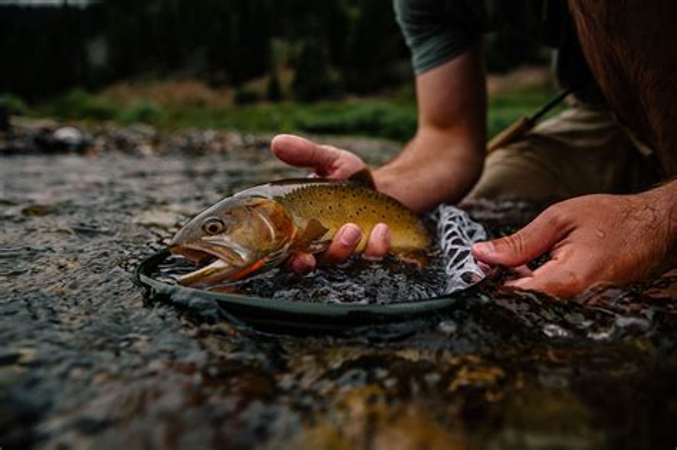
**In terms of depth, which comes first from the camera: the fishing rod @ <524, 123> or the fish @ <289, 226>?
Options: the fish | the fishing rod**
the fish

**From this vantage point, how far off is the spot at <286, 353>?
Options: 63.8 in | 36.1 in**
36.1 in

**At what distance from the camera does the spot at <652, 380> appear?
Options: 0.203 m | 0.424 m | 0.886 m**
0.886 m

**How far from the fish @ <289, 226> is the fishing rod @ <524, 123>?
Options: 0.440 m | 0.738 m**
0.738 m

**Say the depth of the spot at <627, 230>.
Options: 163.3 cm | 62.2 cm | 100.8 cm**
100.8 cm

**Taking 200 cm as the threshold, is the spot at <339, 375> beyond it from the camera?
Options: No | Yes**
No

